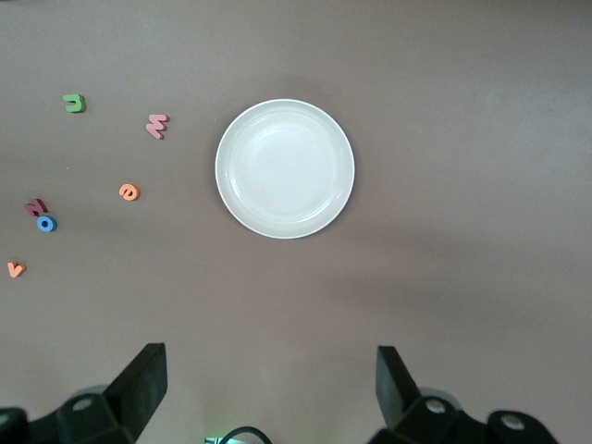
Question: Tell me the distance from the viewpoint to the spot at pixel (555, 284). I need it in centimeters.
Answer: 56 cm

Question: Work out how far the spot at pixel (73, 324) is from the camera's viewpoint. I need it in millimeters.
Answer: 608 mm

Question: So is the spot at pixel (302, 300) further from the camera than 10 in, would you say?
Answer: yep

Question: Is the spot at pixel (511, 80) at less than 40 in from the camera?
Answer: yep

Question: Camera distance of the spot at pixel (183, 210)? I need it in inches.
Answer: 22 in

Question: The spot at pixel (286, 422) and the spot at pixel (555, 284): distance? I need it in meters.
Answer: 0.51 m

